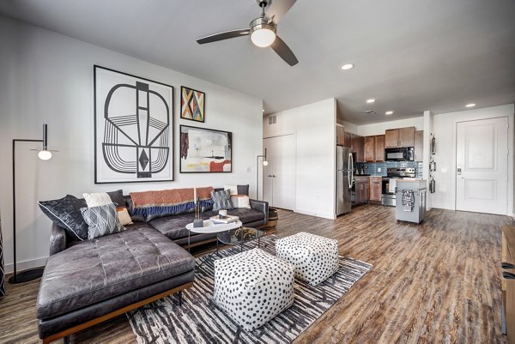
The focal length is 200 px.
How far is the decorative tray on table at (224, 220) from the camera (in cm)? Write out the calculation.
Opposite edges: (209, 219), (239, 219)
Real span ~ 38.8 cm
Span in the image = 239 - 209 = 30 px
Distance = focal length * real span / span in the image = 200 * 38.8 / 30 = 258.7 cm
